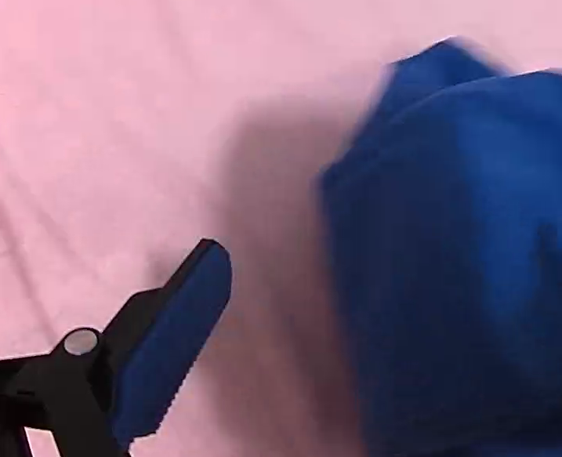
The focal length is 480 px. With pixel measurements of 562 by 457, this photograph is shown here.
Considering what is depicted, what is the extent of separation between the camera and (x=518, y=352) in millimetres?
129

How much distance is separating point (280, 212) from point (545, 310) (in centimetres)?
13.0

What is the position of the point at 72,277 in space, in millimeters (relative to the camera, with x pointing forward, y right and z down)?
(222, -103, 29)

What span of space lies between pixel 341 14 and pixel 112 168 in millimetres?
154

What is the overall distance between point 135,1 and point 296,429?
0.244 m

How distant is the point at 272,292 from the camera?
0.217 meters

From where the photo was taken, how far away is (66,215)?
9.04 inches

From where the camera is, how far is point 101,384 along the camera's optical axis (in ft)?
0.264

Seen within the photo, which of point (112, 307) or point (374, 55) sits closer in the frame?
point (112, 307)

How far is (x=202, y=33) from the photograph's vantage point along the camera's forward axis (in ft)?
0.833

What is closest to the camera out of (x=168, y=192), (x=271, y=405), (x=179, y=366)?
(x=179, y=366)

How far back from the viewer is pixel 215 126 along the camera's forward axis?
240 millimetres

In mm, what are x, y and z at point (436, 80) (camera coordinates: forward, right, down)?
(215, 74, -71)

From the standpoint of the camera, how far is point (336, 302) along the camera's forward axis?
21.2 centimetres

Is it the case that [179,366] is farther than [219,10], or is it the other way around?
[219,10]

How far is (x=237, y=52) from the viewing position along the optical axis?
0.821 feet

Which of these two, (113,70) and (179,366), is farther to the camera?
(113,70)

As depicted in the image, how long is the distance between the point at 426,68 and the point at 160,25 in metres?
0.153

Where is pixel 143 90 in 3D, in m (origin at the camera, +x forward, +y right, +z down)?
(0.246, -0.076, -0.069)

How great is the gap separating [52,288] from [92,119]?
8.9 centimetres

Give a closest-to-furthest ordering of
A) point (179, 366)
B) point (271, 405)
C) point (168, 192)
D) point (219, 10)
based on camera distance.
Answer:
point (179, 366)
point (271, 405)
point (168, 192)
point (219, 10)

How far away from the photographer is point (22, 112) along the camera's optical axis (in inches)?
9.59

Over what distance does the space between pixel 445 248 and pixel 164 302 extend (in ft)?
0.298
